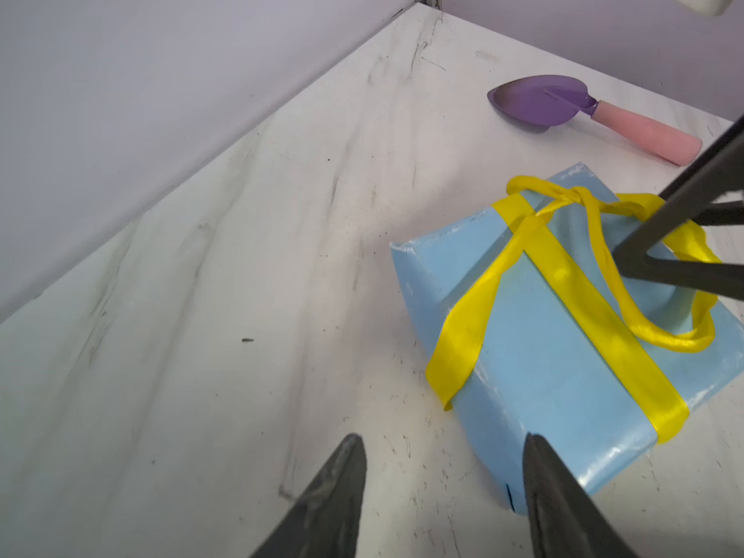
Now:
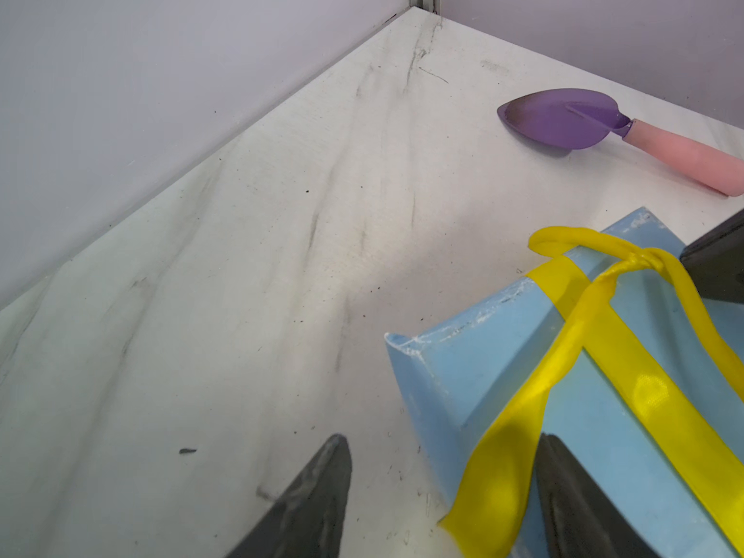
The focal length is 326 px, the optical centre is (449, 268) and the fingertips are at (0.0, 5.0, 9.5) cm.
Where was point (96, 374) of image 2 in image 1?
[178, 289]
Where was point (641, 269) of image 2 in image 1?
[569, 205]
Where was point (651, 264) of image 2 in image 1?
[574, 199]
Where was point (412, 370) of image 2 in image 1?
[408, 262]
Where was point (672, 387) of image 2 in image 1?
[581, 274]
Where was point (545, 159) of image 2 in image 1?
[526, 135]
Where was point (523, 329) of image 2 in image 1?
[486, 240]
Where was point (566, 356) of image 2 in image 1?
[512, 254]
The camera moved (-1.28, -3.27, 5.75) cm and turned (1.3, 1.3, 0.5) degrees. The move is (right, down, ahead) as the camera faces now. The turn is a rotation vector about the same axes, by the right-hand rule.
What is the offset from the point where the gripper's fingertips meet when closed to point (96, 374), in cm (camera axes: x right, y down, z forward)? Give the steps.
Match in image 1: (178, 289)
Lens distortion: small
With the camera's turn undone = (178, 289) rotated by (-1.3, -1.3, -0.5) degrees = (165, 299)
Parallax in y = 299 - 374 = -75 px
Pixels from centre = 299 - 268 = 31 px
Depth = (focal length * move down - pixels from centre * move ahead) / parallax = (326 * (-3.27) - 31 * 5.75) / (-75) = (-1066.02 - 178.25) / (-75) = -1244.27 / (-75) = 16.6 cm
Right of the camera: about -18.1 cm
Down from the camera: about 5.1 cm
From the fingertips = (right, down, depth) - fingertips = (-18.1, 5.1, 16.6) - (0.0, 5.0, 9.5) = (-18.1, 0.1, 7.1) cm
Would closing now pinch that exact spot? no
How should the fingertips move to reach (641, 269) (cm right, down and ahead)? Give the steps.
Match in image 1: (569, 205)
Lens distortion: small
With the camera's turn undone = (569, 205) rotated by (-1.3, -1.3, -0.5) degrees = (560, 212)
Parallax in x = 560 - 641 = -81 px
Pixels from centre = 560 - 449 = 111 px
Depth = (focal length * move right - pixels from centre * move ahead) / parallax = (326 * (-1.28) - 111 * 5.75) / (-81) = (-417.28 - 638.25) / (-81) = -1055.53 / (-81) = 13.0 cm
Right of the camera = (x - centre x) * depth / focal length = (641 - 449) * 13.0 / 326 = 7.7 cm
Down from the camera = (y - centre y) * depth / focal length = (269 - 268) * 13.0 / 326 = 0.0 cm
From the fingertips = (right, down, depth) - fingertips = (7.7, 0.0, 13.0) - (0.0, 5.0, 9.5) = (7.7, -5.0, 3.5) cm
Would closing now pinch that exact spot? no
